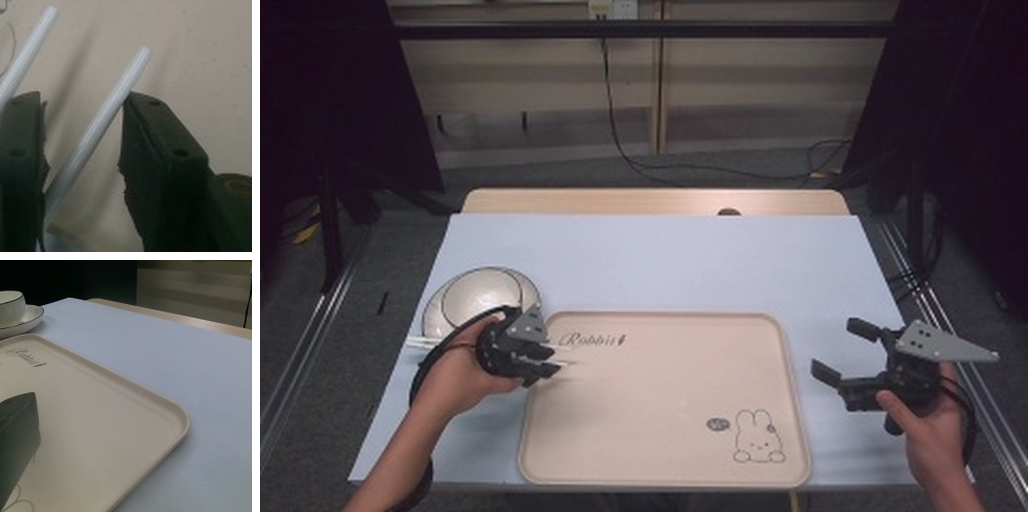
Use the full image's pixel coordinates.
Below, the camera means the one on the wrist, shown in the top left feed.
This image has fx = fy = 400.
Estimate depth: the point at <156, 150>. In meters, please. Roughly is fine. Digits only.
0.08
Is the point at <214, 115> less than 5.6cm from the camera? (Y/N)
N
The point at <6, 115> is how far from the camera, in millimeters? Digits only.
86
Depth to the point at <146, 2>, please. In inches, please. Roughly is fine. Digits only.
6
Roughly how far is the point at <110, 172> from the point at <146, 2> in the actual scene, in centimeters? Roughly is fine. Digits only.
6
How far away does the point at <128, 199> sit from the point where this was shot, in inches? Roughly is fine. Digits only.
4
